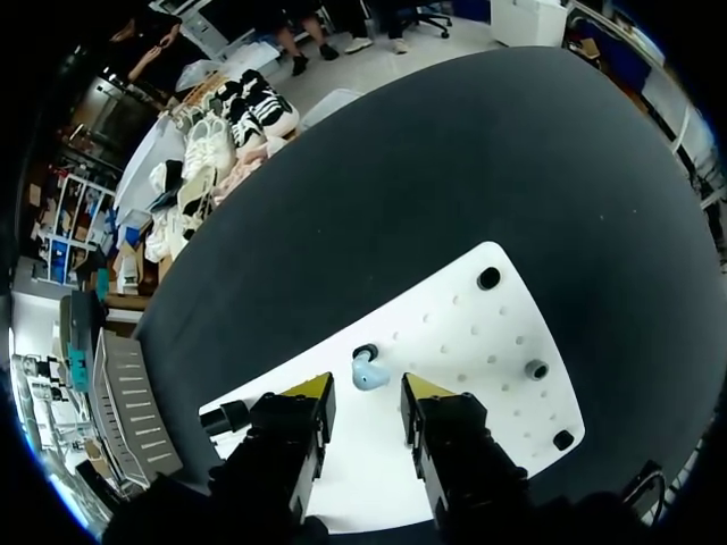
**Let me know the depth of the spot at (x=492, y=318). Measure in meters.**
approximately 0.121 m

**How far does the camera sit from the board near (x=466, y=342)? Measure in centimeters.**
approximately 12.4 cm

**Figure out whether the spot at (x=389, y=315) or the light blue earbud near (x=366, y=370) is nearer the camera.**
the light blue earbud near (x=366, y=370)

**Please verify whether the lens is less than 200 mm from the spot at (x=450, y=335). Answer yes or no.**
yes

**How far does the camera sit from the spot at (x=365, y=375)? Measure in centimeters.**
approximately 10.6 cm

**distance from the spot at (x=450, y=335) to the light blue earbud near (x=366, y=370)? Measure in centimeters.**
approximately 5.2 cm

